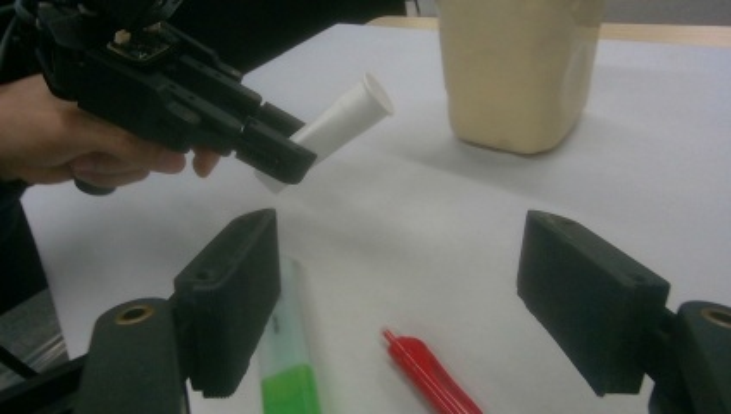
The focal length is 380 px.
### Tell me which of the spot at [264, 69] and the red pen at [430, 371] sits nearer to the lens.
The nearer one is the red pen at [430, 371].

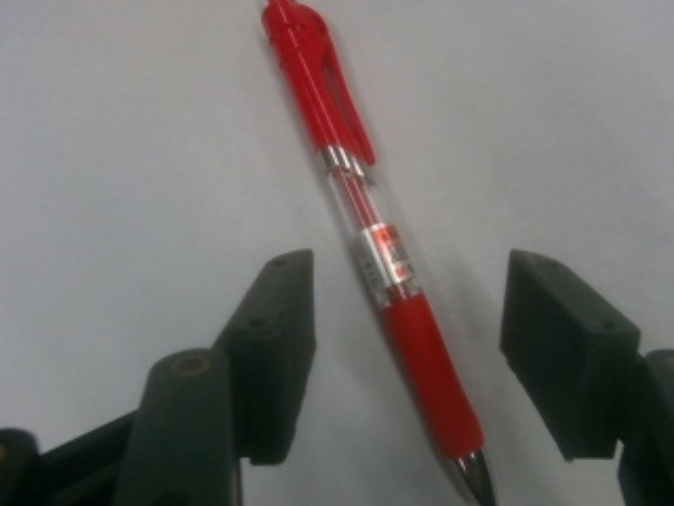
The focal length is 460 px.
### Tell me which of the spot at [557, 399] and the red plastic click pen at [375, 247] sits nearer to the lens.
The nearer one is the spot at [557, 399].

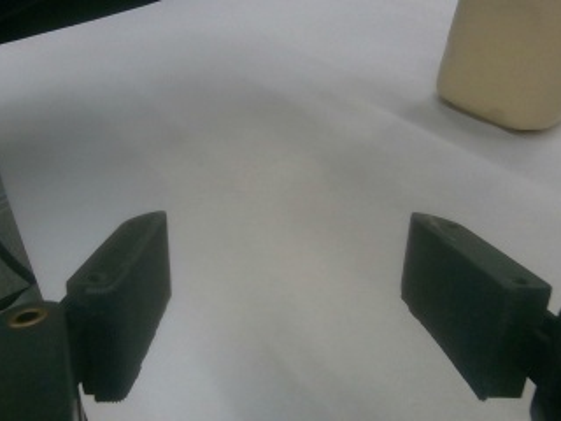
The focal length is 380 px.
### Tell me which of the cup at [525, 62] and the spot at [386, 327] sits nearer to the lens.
The nearer one is the spot at [386, 327].

